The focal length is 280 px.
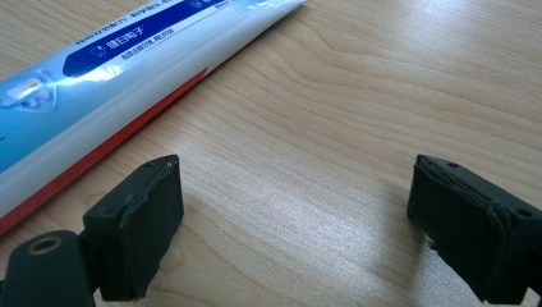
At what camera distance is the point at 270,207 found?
0.103m

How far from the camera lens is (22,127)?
0.085 meters

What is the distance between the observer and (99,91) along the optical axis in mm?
94

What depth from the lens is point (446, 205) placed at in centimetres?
7.4

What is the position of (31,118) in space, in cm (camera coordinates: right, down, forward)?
(-7.4, -1.1, 8.6)

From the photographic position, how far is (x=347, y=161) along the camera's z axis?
11.1cm

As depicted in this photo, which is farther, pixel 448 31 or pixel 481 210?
pixel 448 31

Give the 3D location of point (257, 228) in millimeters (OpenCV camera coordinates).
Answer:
(-4, 26, 99)

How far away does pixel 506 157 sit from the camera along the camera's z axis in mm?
111

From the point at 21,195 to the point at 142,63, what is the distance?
0.058m

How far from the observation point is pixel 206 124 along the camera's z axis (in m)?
0.120

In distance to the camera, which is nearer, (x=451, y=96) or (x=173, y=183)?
(x=173, y=183)

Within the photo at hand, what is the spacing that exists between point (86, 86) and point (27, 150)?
0.087ft

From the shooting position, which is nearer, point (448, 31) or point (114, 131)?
point (114, 131)

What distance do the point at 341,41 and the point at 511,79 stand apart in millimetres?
81

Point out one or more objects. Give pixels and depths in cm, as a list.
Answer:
- tube [115,70]: 9.7 cm

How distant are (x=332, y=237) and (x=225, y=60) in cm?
9.2

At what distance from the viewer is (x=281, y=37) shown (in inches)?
5.71
